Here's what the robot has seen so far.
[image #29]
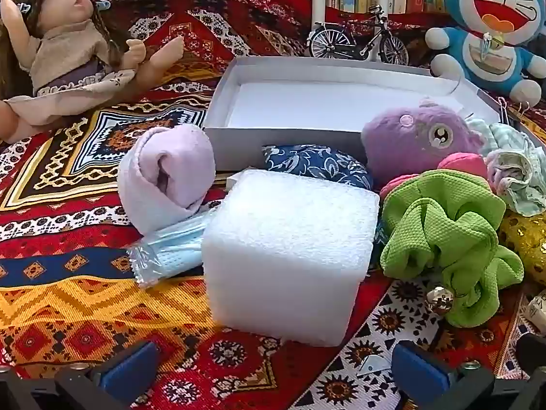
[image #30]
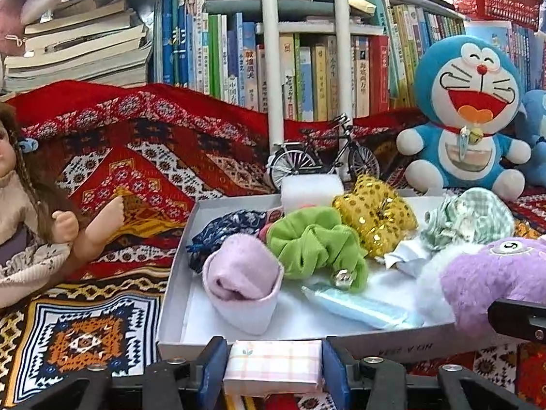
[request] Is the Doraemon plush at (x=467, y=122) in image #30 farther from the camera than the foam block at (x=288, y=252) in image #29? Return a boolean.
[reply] True
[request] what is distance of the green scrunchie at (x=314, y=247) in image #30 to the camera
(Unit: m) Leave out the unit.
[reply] 0.266
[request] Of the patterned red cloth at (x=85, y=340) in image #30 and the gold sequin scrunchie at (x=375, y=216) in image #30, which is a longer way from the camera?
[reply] gold sequin scrunchie
